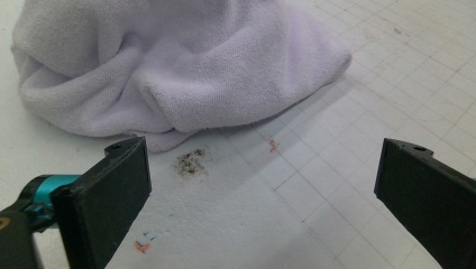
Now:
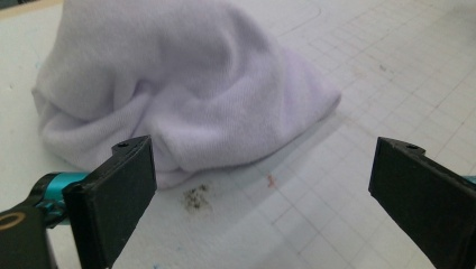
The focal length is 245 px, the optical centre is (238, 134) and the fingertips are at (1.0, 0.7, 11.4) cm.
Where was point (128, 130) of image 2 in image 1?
[115, 87]
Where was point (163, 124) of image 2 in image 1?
[152, 77]
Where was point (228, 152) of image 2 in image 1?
[225, 109]
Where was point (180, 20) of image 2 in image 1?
out of view
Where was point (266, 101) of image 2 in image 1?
[269, 54]
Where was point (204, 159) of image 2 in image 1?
[199, 116]
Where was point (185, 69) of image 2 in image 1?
[177, 19]
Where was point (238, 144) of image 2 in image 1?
[237, 99]
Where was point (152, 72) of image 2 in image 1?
[140, 20]
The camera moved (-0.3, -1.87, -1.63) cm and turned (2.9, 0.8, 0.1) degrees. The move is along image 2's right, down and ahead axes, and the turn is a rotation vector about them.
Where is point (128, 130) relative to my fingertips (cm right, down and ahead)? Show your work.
In image 1: (115, 87)
Lens distortion: small
With the camera's turn undone = (115, 87) rotated by (-2.9, -0.8, -0.1) degrees = (112, 100)
Parallax in y = 100 − 130 = -30 px
Pixels from centre = 100 − 134 = -34 px
Depth = (focal length × move down − pixels from centre × move ahead) / parallax = (245 × (-1.87) − (-34) × (-1.63)) / (-30) = (-458.15 − 55.42) / (-30) = -513.57 / (-30) = 17.1 cm
Right of the camera = (x − centre x) × depth / focal length = (128 − 238) × 17.1 / 245 = -7.7 cm
Down from the camera = (y − centre y) × depth / focal length = (130 − 134) × 17.1 / 245 = -0.3 cm
From the fingertips = (right, down, depth) − fingertips = (-7.7, -0.3, 17.1) − (1.0, 0.7, 11.4) = (-8.7, -1.0, 5.7) cm
Would closing now pinch that exact spot? no
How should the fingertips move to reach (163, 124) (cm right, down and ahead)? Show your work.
In image 1: (152, 77)
Lens distortion: small
With the camera's turn undone = (152, 77) rotated by (-2.9, -0.8, -0.1) degrees = (149, 90)
Parallax in y = 90 − 124 = -34 px
Pixels from centre = 90 − 134 = -44 px
Depth = (focal length × move down − pixels from centre × move ahead) / parallax = (245 × (-1.87) − (-44) × (-1.63)) / (-34) = (-458.15 − 71.72) / (-34) = -529.87 / (-34) = 15.6 cm
Right of the camera = (x − centre x) × depth / focal length = (163 − 238) × 15.6 / 245 = -4.8 cm
Down from the camera = (y − centre y) × depth / focal length = (124 − 134) × 15.6 / 245 = -0.6 cm
From the fingertips = (right, down, depth) − fingertips = (-4.8, -0.6, 15.6) − (1.0, 0.7, 11.4) = (-5.8, -1.3, 4.2) cm
Would closing now pinch that exact spot? no
